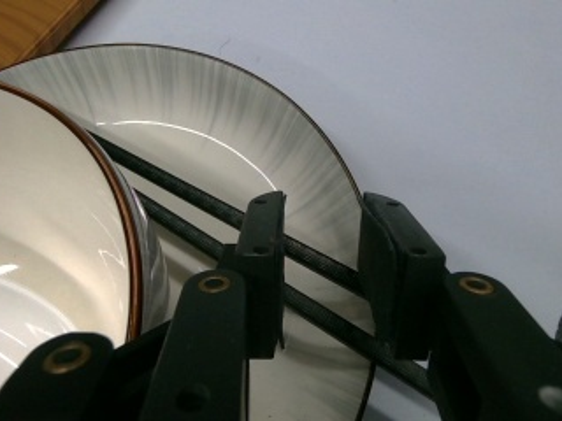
Which is at a greater distance from the camera, the spot at (174, 113) or the spot at (16, 48)?
=> The spot at (16, 48).
Estimate the distance that separates the spot at (527, 314) and the spot at (174, 113).
=> 13.5 cm.
what is distance between the spot at (432, 171) and the spot at (16, 48)
=> 19.7 cm.
How far does the camera sit from the spot at (538, 306)?
=> 13.9 cm.
I'd like the distance from the camera to the spot at (6, 46).
=> 17.9 cm.
The spot at (432, 171) is how far from the camera?
=> 15.8 cm.
Is the spot at (527, 314) at a shallower depth than the spot at (120, 65)? True or false?
=> True.
Give me the direct distance from the spot at (538, 306) to the spot at (6, 46).
=> 25.4 cm.
